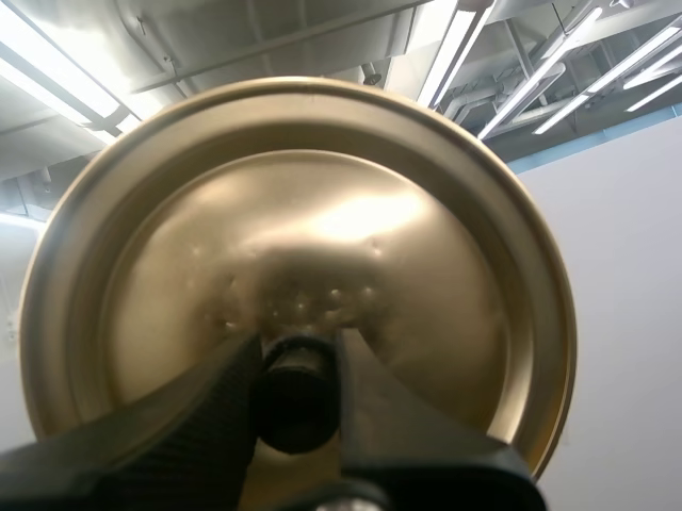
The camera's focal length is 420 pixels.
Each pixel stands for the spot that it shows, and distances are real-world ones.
<question>The spot at pixel x=279, y=245 from the spot at pixel x=651, y=116, distance?</question>
<answer>23.5 ft.</answer>
<question>Camera distance of the spot at pixel x=412, y=17?</question>
<answer>7.7 ft.</answer>
<question>How far back from the lens is the spot at pixel x=313, y=310?</question>
<answer>0.5 ft.</answer>
<question>Measure the spot at pixel x=577, y=81 to the spot at pixel x=412, y=17, straight line.</question>
<answer>12.7 ft.</answer>
<question>How far from the camera would you say the spot at pixel x=95, y=381 is?</question>
<answer>0.5 ft.</answer>
<question>does the spot at pixel x=279, y=245 sit closer to the lens than the spot at pixel x=651, y=116 does
(Y/N)</question>
<answer>Y.</answer>
<question>How far away from the viewer does the spot at pixel x=577, y=81 sit?</question>
<answer>16.9 ft.</answer>
